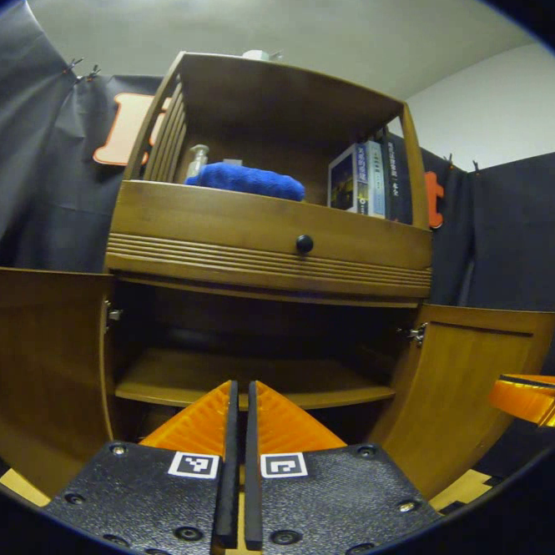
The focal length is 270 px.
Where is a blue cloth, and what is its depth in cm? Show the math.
Pixel: (224, 176)
Endpoints: (198, 172), (304, 188)
Apparent size = √((304 − 198)² + (188 − 172)²) = 107 px
Real size ≈ 17.1 cm
Depth = focal length × real size ÷ apparent size = 270 × 17.1 ÷ 107 = 43.1 cm
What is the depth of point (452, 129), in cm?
114.7
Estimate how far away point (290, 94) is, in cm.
55.5
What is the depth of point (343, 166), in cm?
64.2
